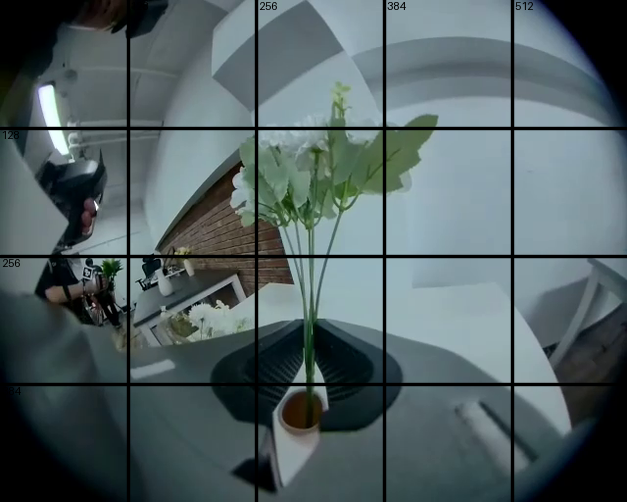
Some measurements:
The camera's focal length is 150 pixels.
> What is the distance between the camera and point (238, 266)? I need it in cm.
107.1
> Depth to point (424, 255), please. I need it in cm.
46.8
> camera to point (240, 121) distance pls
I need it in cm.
52.0
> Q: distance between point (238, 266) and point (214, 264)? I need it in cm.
44.6
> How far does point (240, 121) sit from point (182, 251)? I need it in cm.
132.8
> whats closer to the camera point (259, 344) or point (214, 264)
point (259, 344)
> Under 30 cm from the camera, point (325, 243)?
no
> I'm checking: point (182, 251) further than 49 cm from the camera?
yes
